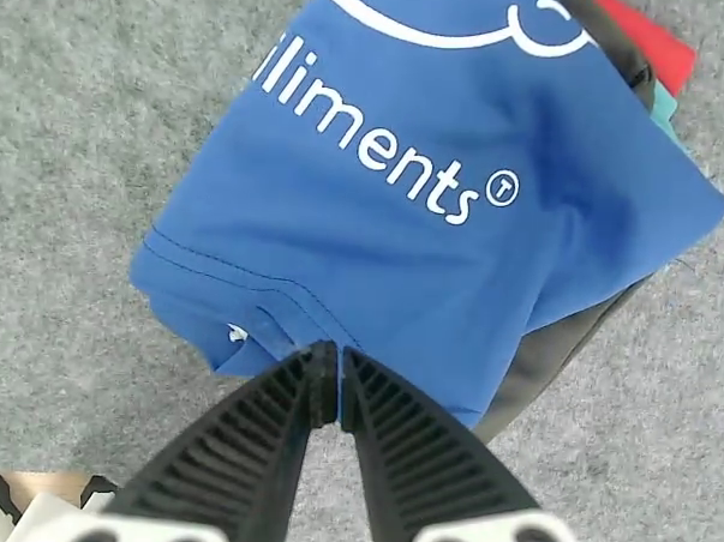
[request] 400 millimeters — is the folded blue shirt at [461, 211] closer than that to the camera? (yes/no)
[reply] Yes.
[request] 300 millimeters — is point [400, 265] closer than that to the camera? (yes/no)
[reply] Yes.
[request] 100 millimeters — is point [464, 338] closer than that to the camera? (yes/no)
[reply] No.
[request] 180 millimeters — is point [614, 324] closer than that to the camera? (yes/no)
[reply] No.
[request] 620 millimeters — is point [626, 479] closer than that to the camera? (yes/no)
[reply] Yes.
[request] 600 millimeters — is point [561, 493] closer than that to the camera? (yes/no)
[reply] Yes.
